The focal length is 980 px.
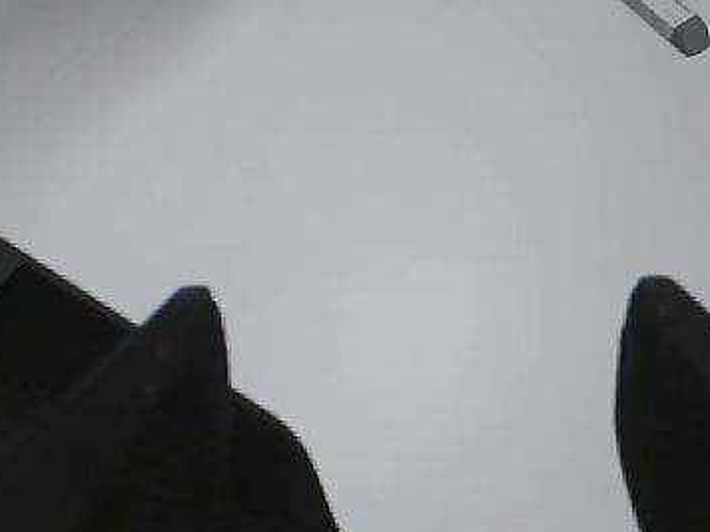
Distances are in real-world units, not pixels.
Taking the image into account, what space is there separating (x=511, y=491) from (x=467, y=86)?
0.181m

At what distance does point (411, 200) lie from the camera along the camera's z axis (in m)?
0.409

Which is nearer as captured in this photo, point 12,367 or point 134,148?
point 134,148

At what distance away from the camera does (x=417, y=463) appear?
358 millimetres

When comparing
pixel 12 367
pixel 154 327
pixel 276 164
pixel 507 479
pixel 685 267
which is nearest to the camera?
pixel 154 327

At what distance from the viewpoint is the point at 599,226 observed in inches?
15.59

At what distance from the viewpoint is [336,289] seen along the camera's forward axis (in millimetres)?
393

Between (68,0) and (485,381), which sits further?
(68,0)

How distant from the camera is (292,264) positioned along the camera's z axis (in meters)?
0.400

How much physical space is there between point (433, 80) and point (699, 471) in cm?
36.2

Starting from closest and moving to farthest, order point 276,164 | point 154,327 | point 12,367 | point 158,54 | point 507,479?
1. point 154,327
2. point 507,479
3. point 276,164
4. point 158,54
5. point 12,367

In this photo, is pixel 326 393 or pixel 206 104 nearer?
pixel 326 393

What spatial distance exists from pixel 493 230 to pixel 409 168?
47 millimetres

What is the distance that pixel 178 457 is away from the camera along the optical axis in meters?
0.104

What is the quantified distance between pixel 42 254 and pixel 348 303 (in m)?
0.128

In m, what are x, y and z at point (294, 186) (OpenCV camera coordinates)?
(-0.026, -0.034, 0.418)

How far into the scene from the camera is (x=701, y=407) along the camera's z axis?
9.1 cm

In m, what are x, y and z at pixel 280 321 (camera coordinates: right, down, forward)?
(-0.029, 0.021, 0.389)

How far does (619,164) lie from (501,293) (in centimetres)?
8.1

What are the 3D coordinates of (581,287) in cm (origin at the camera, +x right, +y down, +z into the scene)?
(8.9, 0.9, 38.4)

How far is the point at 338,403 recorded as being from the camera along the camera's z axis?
371mm

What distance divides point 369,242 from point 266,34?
12.6 centimetres

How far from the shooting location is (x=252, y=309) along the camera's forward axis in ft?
1.287
